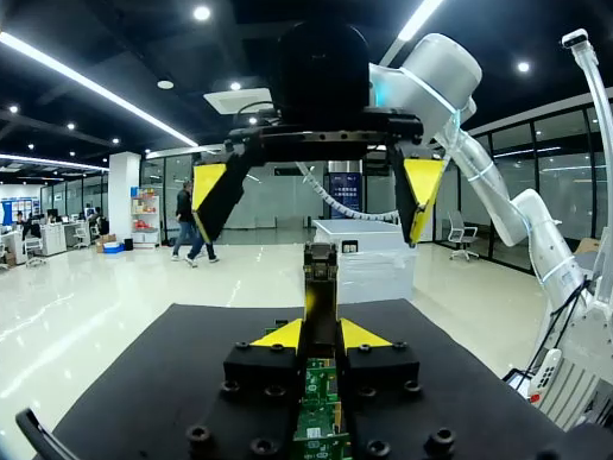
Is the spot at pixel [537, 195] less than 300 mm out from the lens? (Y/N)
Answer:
N
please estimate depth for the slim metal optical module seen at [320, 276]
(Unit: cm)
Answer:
Depth: 10.2 cm.
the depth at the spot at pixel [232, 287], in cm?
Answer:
Roughly 300.2 cm from the viewpoint.
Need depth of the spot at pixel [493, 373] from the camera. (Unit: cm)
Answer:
I'd say 28.7 cm.
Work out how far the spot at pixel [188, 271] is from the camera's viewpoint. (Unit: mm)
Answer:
Roughly 3581 mm.
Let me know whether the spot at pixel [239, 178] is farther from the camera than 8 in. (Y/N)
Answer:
N
